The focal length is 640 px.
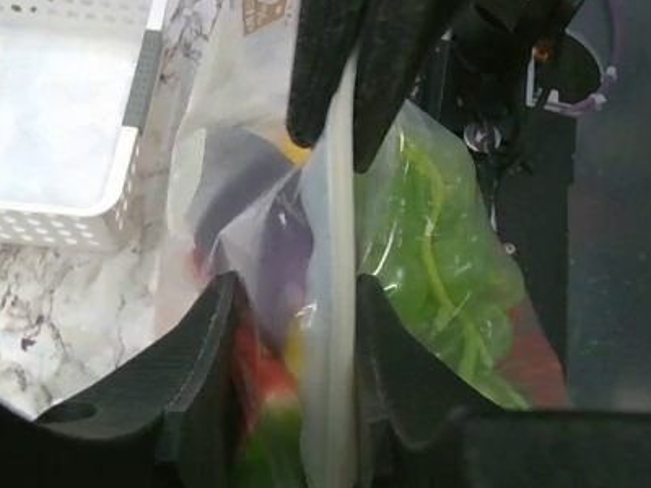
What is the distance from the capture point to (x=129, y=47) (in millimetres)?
519

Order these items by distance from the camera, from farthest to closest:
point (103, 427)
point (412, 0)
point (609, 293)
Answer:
point (609, 293) > point (412, 0) > point (103, 427)

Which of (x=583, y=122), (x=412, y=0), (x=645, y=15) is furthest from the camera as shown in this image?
(x=645, y=15)

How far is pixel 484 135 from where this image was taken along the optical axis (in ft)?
1.682

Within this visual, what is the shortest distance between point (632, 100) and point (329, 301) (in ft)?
1.746

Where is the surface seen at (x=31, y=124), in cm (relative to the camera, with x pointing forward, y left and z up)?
(48.5, 22.6, 9.2)

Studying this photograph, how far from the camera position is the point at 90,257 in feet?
1.482

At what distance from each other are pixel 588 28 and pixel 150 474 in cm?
62.0

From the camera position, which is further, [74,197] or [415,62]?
[74,197]

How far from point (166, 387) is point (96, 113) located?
456 mm

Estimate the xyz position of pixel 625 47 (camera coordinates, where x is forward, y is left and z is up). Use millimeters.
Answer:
(573, -276, 180)

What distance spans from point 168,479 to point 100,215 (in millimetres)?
336

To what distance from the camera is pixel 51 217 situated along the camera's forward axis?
1.270 ft

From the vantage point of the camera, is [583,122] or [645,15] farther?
[645,15]

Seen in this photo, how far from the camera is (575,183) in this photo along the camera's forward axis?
0.512m

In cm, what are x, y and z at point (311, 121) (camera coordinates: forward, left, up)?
(11.1, 0.2, 2.1)

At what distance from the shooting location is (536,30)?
0.446 meters

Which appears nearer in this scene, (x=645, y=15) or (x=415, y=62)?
(x=415, y=62)

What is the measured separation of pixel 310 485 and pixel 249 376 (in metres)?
0.022

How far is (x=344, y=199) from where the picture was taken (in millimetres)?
110

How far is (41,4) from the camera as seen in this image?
49.5cm

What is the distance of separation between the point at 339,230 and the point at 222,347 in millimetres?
28

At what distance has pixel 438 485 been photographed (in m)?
0.045
